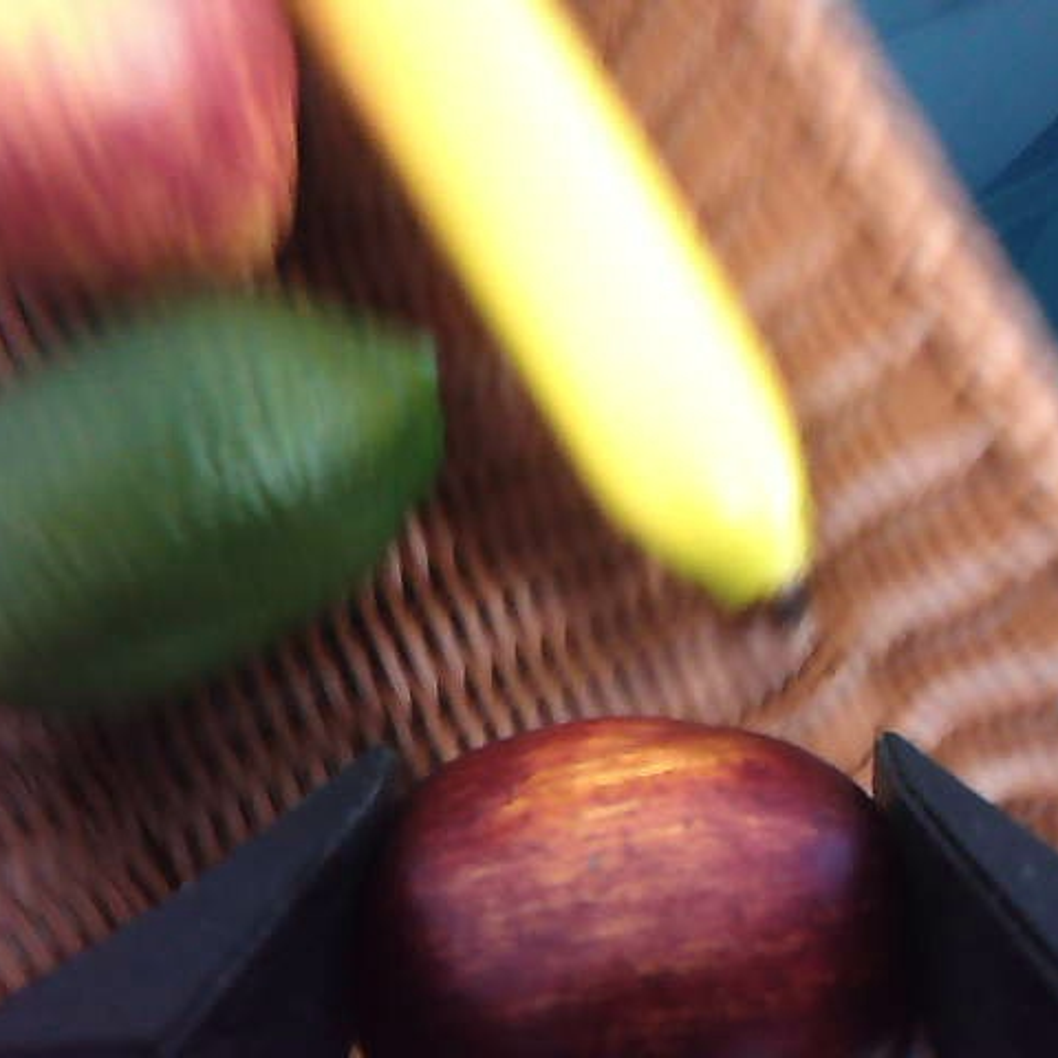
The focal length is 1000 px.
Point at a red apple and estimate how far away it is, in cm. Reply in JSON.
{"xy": [602, 887], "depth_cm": 9.7}
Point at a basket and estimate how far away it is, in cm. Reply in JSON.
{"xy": [1003, 616], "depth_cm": 17.0}
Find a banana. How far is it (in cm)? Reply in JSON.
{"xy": [538, 186], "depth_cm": 16.8}
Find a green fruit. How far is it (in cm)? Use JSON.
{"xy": [146, 512], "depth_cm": 14.4}
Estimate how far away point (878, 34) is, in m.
0.236
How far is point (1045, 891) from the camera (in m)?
0.085
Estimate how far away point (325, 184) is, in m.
0.203
